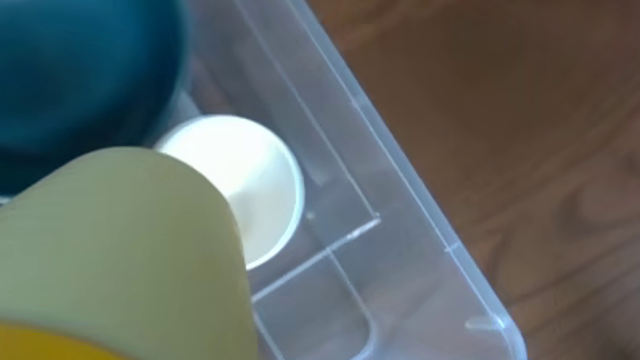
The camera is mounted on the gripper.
Prompt: i need the depth for the surface at (632, 119)
[cm] Round it.
Response: The camera is 48cm from the surface at (632, 119).

Prompt: farther from camera: the surface at (201, 92) than the surface at (343, 114)?
Response: Yes

Prompt: Estimate the real-world distance between the surface at (597, 320) and the surface at (560, 79). [cm] Round it.
Response: It comes to 20cm.

Prompt: How much further away from here is the surface at (357, 283) than the surface at (295, 29)? [cm] Round it.
Response: Depth difference is 11cm.

Prompt: Guess how far the surface at (597, 320) is from the lens. [cm] Round it.
Response: The camera is 43cm from the surface at (597, 320).

